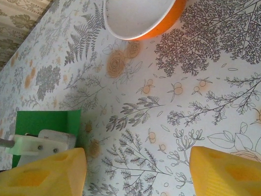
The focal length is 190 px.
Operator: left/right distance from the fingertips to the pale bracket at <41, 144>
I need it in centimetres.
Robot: 11 left
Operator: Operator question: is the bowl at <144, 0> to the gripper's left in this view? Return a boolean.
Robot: false
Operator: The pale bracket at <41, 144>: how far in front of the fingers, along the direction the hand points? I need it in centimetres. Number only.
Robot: 10
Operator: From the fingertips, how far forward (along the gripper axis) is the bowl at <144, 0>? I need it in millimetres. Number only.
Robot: 217
